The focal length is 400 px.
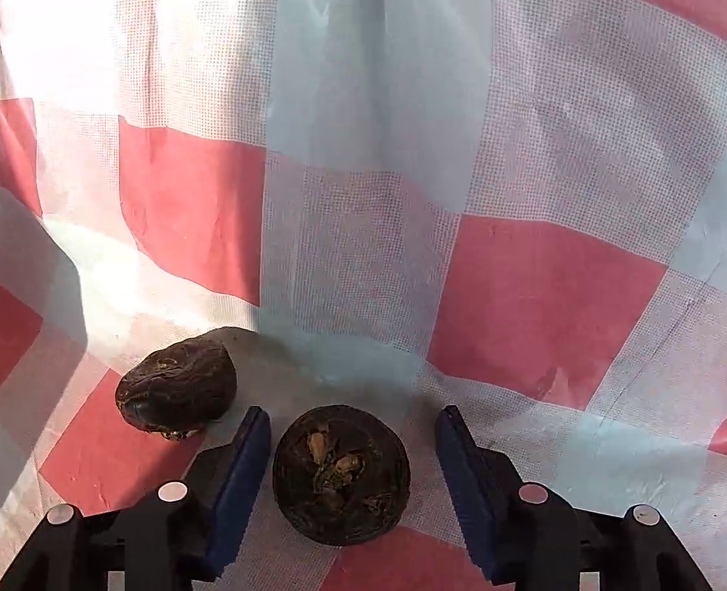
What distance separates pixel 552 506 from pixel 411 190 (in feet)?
0.247

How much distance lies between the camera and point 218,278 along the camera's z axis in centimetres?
12.0

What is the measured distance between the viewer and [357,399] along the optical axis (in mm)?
124

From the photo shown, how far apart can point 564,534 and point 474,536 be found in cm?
2.3

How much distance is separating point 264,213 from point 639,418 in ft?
0.427

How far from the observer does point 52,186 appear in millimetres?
116

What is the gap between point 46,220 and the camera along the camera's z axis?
129 millimetres

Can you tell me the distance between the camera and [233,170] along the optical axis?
93 millimetres

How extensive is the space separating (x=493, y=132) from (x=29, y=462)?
189mm

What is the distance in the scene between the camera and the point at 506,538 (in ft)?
0.214

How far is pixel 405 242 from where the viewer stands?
94mm

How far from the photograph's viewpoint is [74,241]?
13.1 cm

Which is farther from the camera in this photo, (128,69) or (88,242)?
(88,242)

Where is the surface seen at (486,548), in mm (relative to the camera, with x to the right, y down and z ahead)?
(26, 52, 67)

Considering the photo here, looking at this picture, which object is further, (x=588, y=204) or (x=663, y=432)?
(x=663, y=432)

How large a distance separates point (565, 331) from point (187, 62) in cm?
11.7

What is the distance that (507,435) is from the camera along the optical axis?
0.375 ft

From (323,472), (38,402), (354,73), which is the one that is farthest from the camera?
(38,402)

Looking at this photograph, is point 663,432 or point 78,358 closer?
point 663,432

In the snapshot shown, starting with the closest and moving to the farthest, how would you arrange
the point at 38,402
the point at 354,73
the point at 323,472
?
the point at 354,73, the point at 323,472, the point at 38,402

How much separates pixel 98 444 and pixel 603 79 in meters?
0.181

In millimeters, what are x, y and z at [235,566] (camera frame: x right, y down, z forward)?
(-38, 79, 93)

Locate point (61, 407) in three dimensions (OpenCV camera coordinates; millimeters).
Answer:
(-123, 44, 122)
